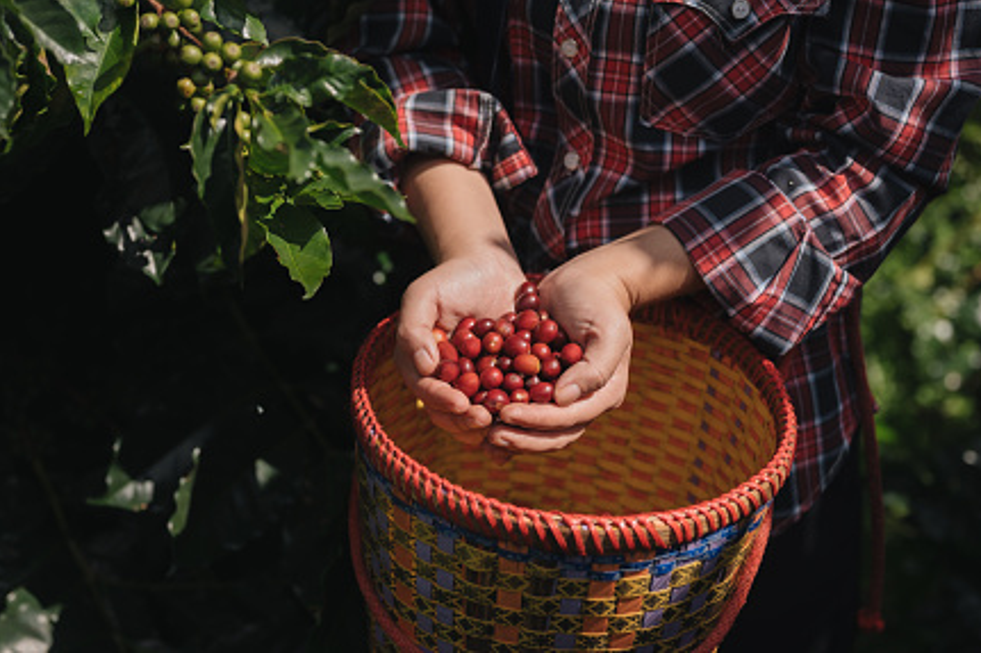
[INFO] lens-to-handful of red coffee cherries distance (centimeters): 118
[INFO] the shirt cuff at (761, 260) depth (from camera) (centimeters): 119
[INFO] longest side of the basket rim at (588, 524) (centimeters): 26
